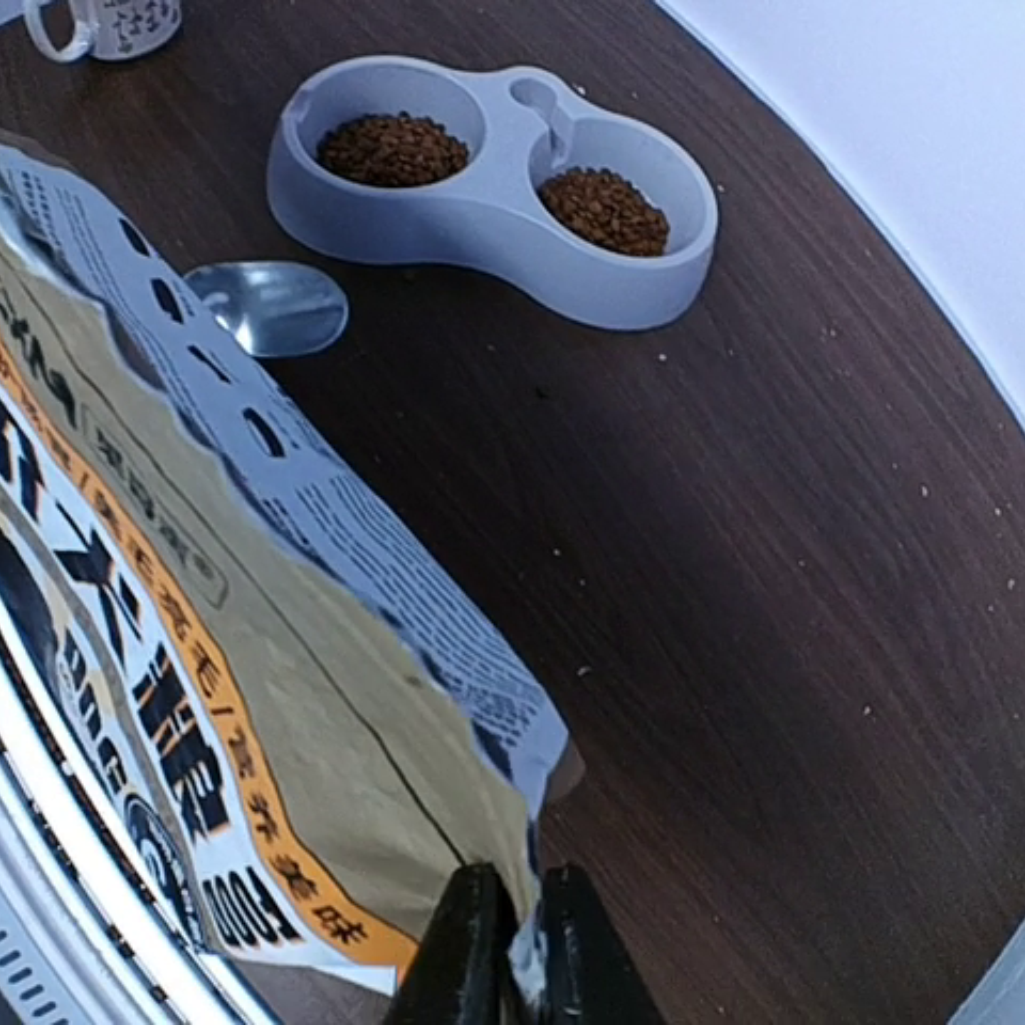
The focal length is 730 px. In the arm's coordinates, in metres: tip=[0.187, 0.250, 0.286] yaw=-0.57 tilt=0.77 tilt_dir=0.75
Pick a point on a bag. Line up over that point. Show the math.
Bag: at (137, 598)
Going straight down, the gripper lands at: (522, 896)
Offset right in the image: about -0.068 m
Offset up in the image: about 0.049 m
Image right, in the arm's axes = (cos(yaw), sin(yaw)) = (cos(-0.57), sin(-0.57)) = (0.842, -0.540)
Image up, in the arm's axes = (-sin(yaw), cos(yaw)) = (0.540, 0.842)
Move = offset right * image right + offset up * image up = -0.068 * (0.842, -0.540) + 0.049 * (0.540, 0.842) = (-0.031, 0.078) m
Target = tip + move = (0.187, 0.250) + (-0.031, 0.078) = (0.156, 0.328) m
Distance to move = sqrt((-0.031)^2 + 0.078^2) = 0.084 m
Lined up before moving (within 0.02 m)? 0.084 >= 0.02, so no
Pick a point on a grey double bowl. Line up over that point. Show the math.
Grey double bowl: at (500, 246)
Going straight down, the gripper lands at: (522, 896)
Offset right in the image: about 0.049 m, after correcting for the viewing angle (in raw pixels, the point is left of the landing spot)
Offset up in the image: about 0.309 m
Image right, in the arm's axes = (cos(yaw), sin(yaw)) = (cos(-0.57), sin(-0.57)) = (0.842, -0.540)
Image up, in the arm's axes = (-sin(yaw), cos(yaw)) = (0.540, 0.842)
Move = offset right * image right + offset up * image up = 0.049 * (0.842, -0.540) + 0.309 * (0.540, 0.842) = (0.208, 0.234) m
Target = tip + move = (0.187, 0.250) + (0.208, 0.234) = (0.395, 0.484) m
Distance to move = sqrt(0.208^2 + 0.234^2) = 0.313 m
Lined up before moving (within 0.02 m)? 0.313 >= 0.02, so no
